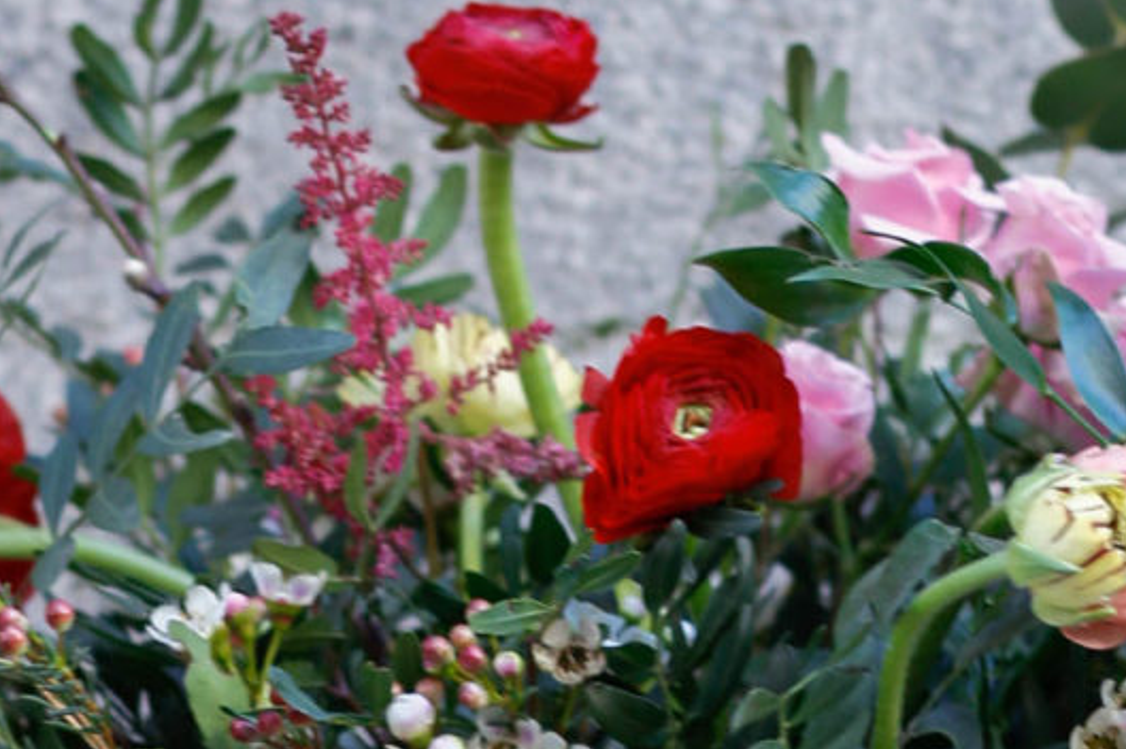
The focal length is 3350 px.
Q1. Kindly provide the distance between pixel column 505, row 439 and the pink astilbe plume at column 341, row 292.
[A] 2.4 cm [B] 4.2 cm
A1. B

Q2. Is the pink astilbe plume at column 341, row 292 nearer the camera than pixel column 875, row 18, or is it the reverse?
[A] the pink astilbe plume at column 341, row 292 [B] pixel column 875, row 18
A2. A

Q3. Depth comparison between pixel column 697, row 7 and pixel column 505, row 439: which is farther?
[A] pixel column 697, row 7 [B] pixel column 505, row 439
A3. A

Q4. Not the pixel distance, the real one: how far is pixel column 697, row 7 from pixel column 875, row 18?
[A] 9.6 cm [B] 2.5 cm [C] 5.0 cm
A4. C

